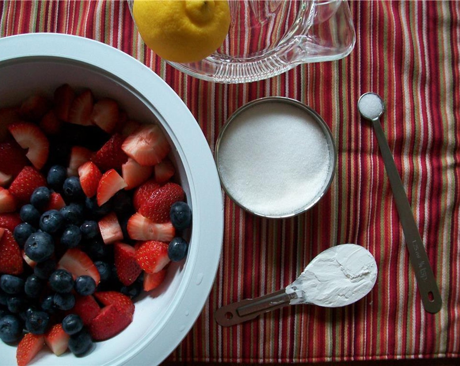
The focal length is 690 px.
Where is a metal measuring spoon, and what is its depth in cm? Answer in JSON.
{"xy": [403, 208], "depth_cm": 41.6}
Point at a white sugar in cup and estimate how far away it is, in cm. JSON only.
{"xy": [276, 157], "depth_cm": 39.6}
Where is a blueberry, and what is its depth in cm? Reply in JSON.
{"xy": [39, 246], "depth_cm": 34.8}
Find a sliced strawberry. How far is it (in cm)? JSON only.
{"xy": [146, 145], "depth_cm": 36.0}
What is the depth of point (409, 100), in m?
0.423
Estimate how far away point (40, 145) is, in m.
0.371
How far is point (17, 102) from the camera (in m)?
0.372
